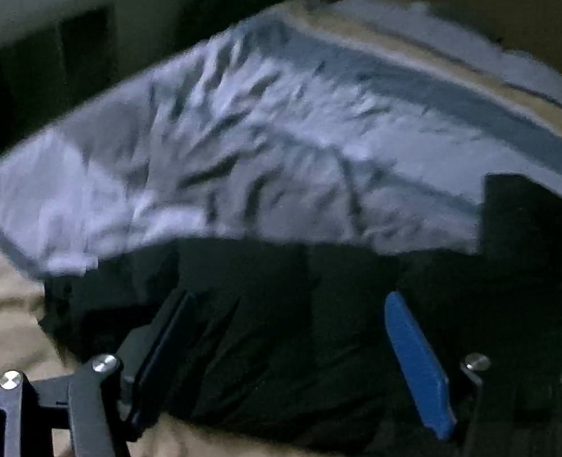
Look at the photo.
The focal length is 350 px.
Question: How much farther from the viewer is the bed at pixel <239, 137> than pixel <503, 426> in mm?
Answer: 550 mm.

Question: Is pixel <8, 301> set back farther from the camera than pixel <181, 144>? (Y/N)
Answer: N

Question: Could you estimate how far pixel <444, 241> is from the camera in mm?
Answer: 504 mm or so.

